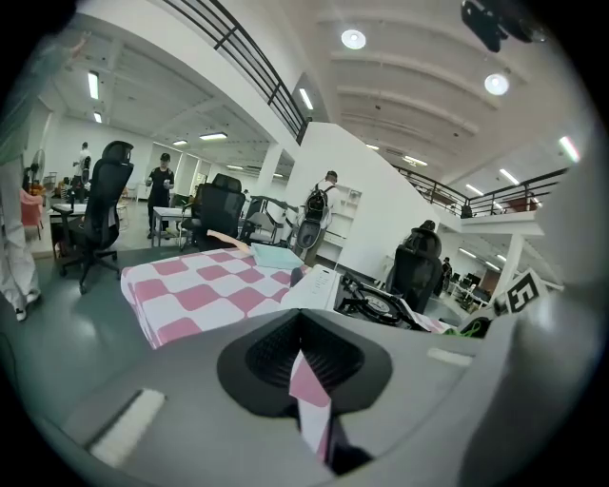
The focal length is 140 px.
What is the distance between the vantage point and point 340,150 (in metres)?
3.177

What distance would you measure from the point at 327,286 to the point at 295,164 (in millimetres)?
3950

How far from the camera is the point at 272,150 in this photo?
2.908 m

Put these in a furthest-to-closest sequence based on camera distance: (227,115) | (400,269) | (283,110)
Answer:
(283,110)
(227,115)
(400,269)

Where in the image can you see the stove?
[366,299]

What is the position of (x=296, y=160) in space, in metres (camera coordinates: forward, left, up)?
(3.595, 0.105, 2.185)

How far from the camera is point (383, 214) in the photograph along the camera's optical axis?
2.973 m

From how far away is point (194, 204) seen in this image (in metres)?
1.739

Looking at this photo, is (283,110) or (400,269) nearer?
(400,269)

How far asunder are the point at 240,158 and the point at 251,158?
0.478 metres

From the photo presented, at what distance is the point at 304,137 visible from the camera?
3.485 meters

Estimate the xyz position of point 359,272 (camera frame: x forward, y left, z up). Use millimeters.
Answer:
(3229, -1406, -769)

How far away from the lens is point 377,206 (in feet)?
9.844

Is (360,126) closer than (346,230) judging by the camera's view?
No

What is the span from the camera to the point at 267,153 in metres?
2.945

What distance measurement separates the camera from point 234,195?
1539mm

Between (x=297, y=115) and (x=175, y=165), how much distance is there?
5.271 metres

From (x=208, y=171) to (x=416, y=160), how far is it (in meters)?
9.618
